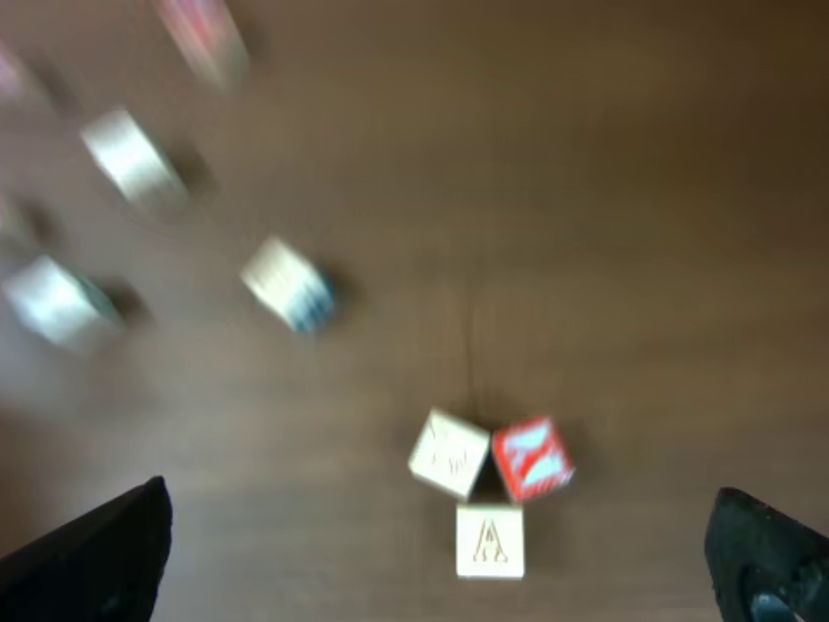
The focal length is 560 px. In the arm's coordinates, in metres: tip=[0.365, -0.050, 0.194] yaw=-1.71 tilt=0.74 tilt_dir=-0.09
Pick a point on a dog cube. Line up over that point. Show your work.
Dog cube: at (487, 524)
Where the gripper would land: (456, 498)
Error right in the picture ≈ 0.015 m
Error up in the picture ≈ -0.011 m
Picture right, in the arm's axes = (cos(yaw), sin(yaw)) = (cos(-1.71), sin(-1.71)) = (-0.139, -0.990)
Picture up, in the arm's axes = (-sin(yaw), cos(yaw)) = (0.990, -0.139)
Move = error right × picture right + error up × picture up = 0.015 × (-0.139, -0.990) + (-0.011) × (0.990, -0.139) = (-0.013, -0.013) m
Goal = tip + move = (0.365, -0.050) + (-0.013, -0.013) = (0.352, -0.063) m
Length of the move = √((-0.013)² + (-0.013)²) = 0.018 m
Lined up to begin with (within 0.02 m)? 0.018 < 0.02, so yes
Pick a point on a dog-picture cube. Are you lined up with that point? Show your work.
Dog-picture cube: at (453, 443)
Where the gripper would land: (456, 498)
Error right in the picture ≈ -0.001 m
Error up in the picture ≈ 0.025 m
Picture right, in the arm's axes = (cos(yaw), sin(yaw)) = (cos(-1.71), sin(-1.71)) = (-0.139, -0.990)
Picture up, in the arm's axes = (-sin(yaw), cos(yaw)) = (0.990, -0.139)
Move = error right × picture right + error up × picture up = -0.001 × (-0.139, -0.990) + 0.025 × (0.990, -0.139) = (0.025, -0.002) m
Goal = tip + move = (0.365, -0.050) + (0.025, -0.002) = (0.390, -0.052) m
Length of the move = √(0.025² + (-0.002)²) = 0.025 m
Lined up (within 0.02 m)? 0.025 ≥ 0.02, so no
